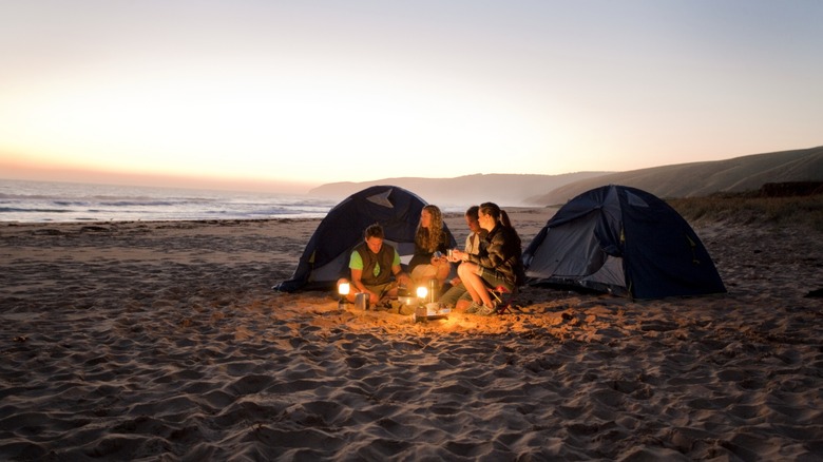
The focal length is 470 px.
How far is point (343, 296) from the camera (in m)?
6.809
